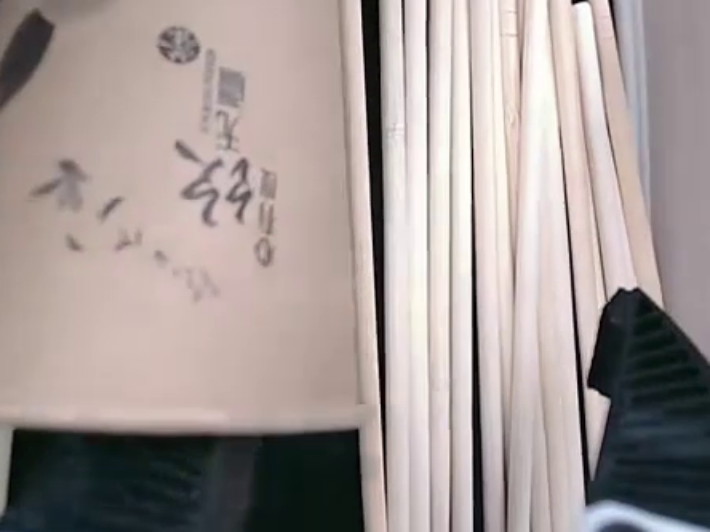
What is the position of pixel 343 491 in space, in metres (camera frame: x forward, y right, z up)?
(0.175, -0.003, -0.053)

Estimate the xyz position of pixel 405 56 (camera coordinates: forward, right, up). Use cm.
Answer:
(16.5, 1.2, 4.8)

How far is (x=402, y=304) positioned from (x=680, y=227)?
75 mm

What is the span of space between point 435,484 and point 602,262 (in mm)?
70

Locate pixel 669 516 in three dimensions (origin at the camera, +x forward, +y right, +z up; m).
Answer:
(0.083, 0.034, -0.027)

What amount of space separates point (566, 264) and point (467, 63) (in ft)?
0.187

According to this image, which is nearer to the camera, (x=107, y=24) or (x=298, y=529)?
(x=107, y=24)

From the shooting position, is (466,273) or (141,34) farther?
(466,273)

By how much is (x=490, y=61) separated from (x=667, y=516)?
115mm

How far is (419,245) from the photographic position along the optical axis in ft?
0.548

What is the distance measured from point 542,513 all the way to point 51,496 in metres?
0.139

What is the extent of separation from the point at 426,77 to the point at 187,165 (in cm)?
8.9

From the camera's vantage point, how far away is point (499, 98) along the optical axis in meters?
0.171

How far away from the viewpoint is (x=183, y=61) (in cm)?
9.7

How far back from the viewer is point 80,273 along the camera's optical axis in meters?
0.088

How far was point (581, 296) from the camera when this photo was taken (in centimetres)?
18.8

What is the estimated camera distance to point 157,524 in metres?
0.085

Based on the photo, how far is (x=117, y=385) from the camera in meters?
0.086

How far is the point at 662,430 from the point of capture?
94 mm

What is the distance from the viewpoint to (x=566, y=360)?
0.188 m

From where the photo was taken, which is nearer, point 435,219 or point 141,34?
point 141,34
